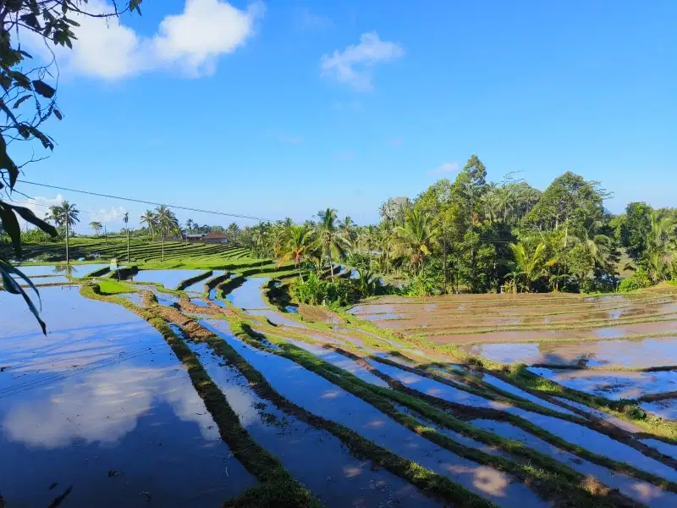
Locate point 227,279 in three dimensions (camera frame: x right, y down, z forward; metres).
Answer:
(-8.65, 2.01, 32.91)

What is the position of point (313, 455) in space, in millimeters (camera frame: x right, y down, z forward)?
(-413, 3341, 7008)

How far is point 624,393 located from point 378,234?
111ft

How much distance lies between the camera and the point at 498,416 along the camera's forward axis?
8586mm

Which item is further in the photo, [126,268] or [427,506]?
[126,268]

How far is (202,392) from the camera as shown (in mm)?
9609

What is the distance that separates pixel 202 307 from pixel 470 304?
1444 centimetres

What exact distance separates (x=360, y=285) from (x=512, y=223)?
78.3ft

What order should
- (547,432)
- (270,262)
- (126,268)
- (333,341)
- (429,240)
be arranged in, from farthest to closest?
1. (270,262)
2. (126,268)
3. (429,240)
4. (333,341)
5. (547,432)

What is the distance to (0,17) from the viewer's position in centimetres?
272

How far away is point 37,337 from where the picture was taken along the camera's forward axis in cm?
1478

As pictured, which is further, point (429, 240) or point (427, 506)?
point (429, 240)

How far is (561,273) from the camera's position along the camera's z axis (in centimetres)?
2930

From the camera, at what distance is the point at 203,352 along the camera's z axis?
13.3 m

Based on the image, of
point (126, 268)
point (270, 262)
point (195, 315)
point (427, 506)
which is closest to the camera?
point (427, 506)

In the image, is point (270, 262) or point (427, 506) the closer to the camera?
point (427, 506)

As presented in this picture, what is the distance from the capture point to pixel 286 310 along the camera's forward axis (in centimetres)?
2389

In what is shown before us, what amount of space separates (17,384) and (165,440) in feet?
17.0

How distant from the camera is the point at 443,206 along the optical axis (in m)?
30.7

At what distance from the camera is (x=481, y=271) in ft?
94.6

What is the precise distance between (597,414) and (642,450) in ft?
4.93

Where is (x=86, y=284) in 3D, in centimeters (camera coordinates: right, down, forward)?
(-1584, 194, 2664)

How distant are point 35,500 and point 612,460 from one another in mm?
8557
